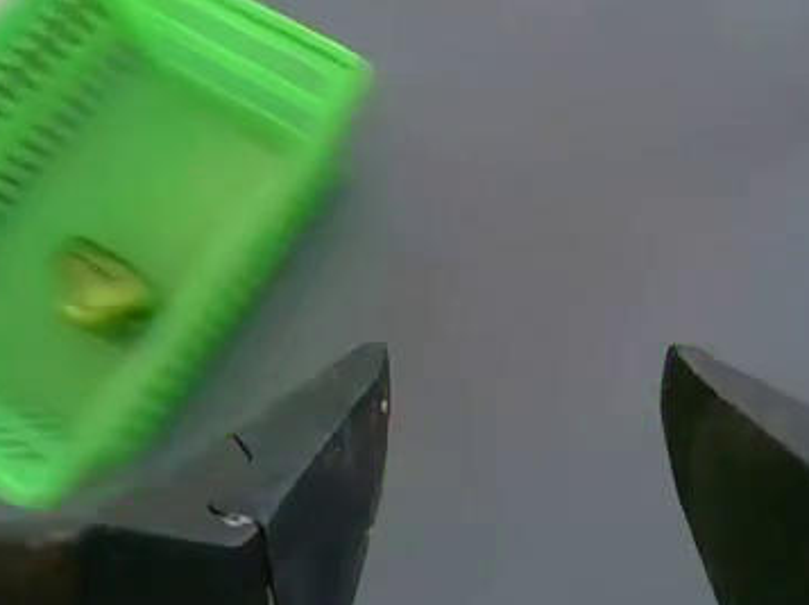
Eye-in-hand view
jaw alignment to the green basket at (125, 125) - left by 13.7 cm, up by 0.6 cm
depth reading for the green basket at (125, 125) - 27.1 cm
